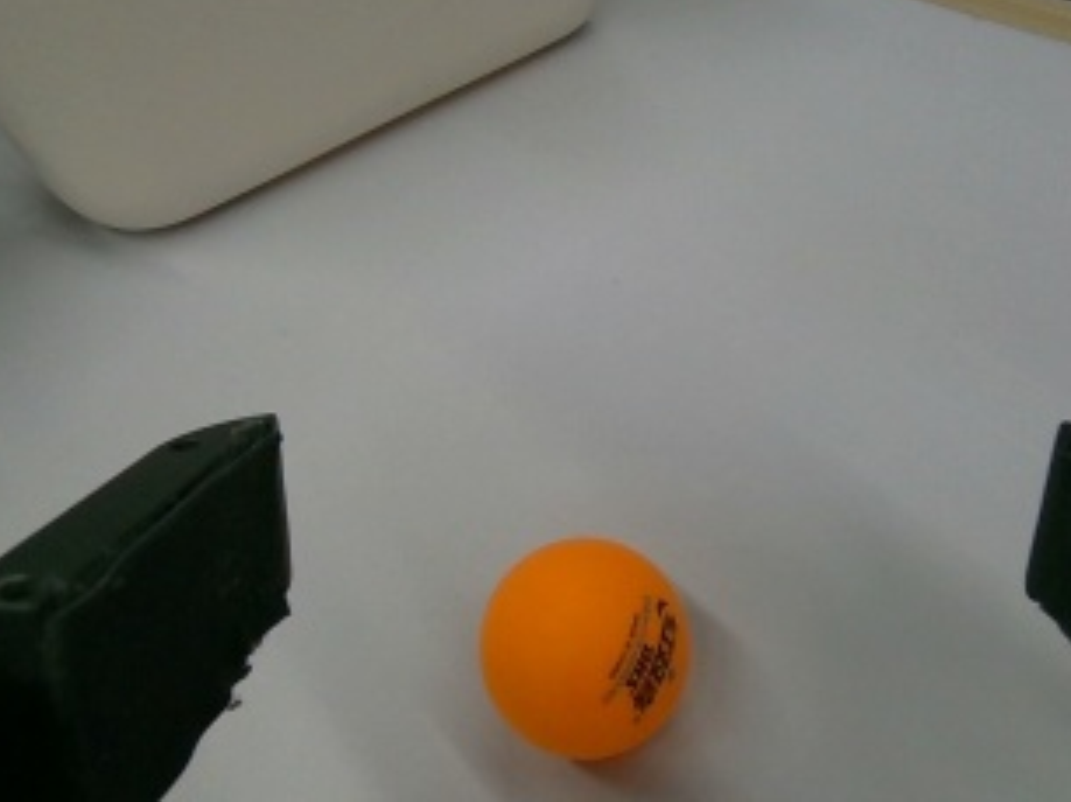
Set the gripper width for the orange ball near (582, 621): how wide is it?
37 millimeters

